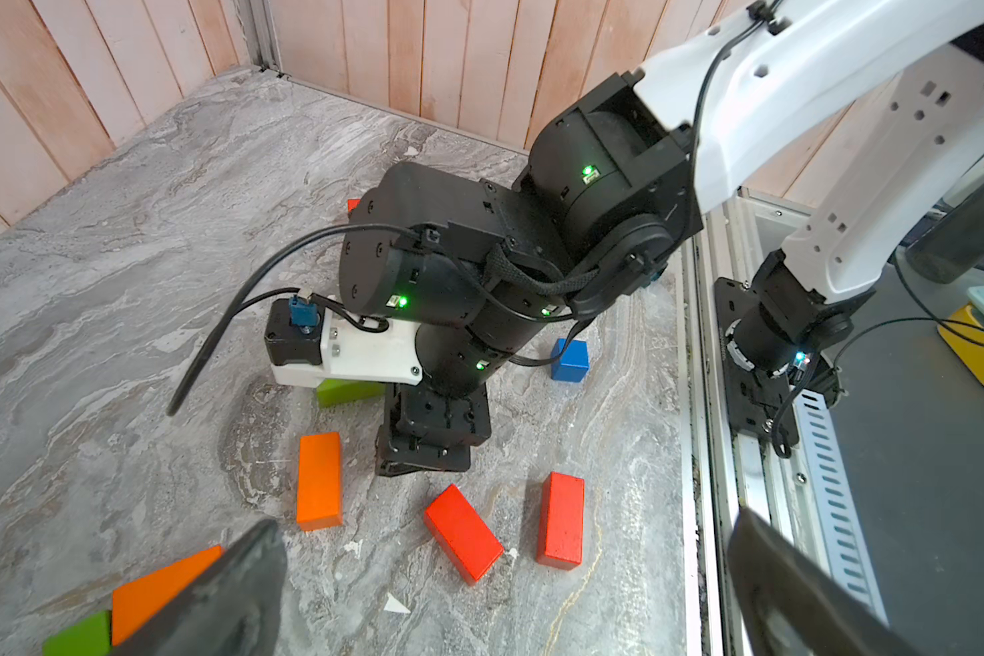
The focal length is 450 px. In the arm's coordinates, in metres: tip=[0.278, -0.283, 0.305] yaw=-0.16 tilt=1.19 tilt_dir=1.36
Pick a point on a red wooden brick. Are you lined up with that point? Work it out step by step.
Red wooden brick: at (466, 539)
Spot straight below the gripper: (448, 645)
Error right in the image ≈ 0.007 m
Error up in the image ≈ 0.056 m
Image right, in the arm's axes = (cos(yaw), sin(yaw)) = (cos(-0.16), sin(-0.16)) = (0.987, -0.159)
Image up, in the arm's axes = (-sin(yaw), cos(yaw)) = (0.159, 0.987)
Move = error right × image right + error up × image up = 0.007 × (0.987, -0.159) + 0.056 × (0.159, 0.987) = (0.016, 0.054) m
New position = tip + move = (0.278, -0.283) + (0.016, 0.054) = (0.294, -0.229) m
Length of the move = √(0.016² + 0.054²) = 0.056 m
Lined up (within 0.02 m)? 0.056 ≥ 0.02, so no
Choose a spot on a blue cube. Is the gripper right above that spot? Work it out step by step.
Blue cube: at (578, 363)
Spot straight below the gripper: (448, 645)
Error right in the image ≈ 0.107 m
Error up in the image ≈ 0.203 m
Image right, in the arm's axes = (cos(yaw), sin(yaw)) = (cos(-0.16), sin(-0.16)) = (0.987, -0.159)
Image up, in the arm's axes = (-sin(yaw), cos(yaw)) = (0.159, 0.987)
Move = error right × image right + error up × image up = 0.107 × (0.987, -0.159) + 0.203 × (0.159, 0.987) = (0.138, 0.183) m
New position = tip + move = (0.278, -0.283) + (0.138, 0.183) = (0.416, -0.100) m
Length of the move = √(0.138² + 0.183²) = 0.229 m
Lined up (within 0.02 m)? 0.229 ≥ 0.02, so no
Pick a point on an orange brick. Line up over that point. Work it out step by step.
Orange brick: at (319, 508)
Spot straight below the gripper: (448, 645)
Error right in the image ≈ -0.100 m
Error up in the image ≈ 0.071 m
Image right, in the arm's axes = (cos(yaw), sin(yaw)) = (cos(-0.16), sin(-0.16)) = (0.987, -0.159)
Image up, in the arm's axes = (-sin(yaw), cos(yaw)) = (0.159, 0.987)
Move = error right × image right + error up × image up = -0.100 × (0.987, -0.159) + 0.071 × (0.159, 0.987) = (-0.087, 0.086) m
New position = tip + move = (0.278, -0.283) + (-0.087, 0.086) = (0.191, -0.197) m
Length of the move = √((-0.087)² + 0.086²) = 0.122 m
Already lined up (within 0.02 m)? 0.122 ≥ 0.02, so no
